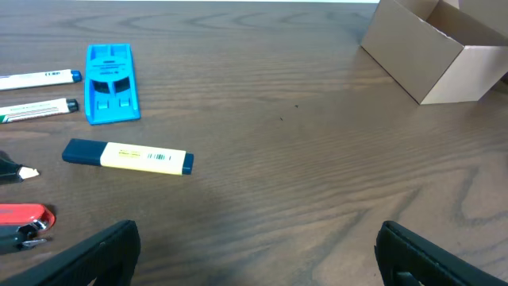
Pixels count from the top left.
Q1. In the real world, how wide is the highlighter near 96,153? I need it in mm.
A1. 23 mm

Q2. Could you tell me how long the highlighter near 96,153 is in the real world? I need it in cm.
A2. 11.5 cm

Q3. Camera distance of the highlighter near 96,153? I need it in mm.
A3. 236 mm

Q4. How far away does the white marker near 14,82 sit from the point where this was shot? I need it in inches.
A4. 11.4 in

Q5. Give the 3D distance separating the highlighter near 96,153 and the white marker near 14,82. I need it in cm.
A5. 15.9 cm

